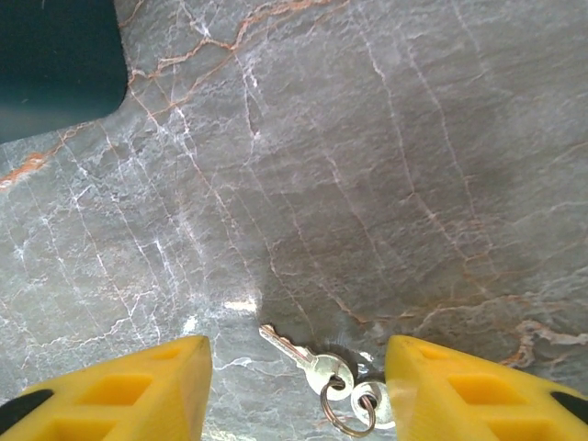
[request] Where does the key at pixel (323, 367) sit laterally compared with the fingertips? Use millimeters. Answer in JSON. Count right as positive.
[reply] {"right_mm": 7}
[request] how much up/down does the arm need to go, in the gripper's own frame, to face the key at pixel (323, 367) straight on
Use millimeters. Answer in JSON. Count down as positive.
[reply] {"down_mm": 9}
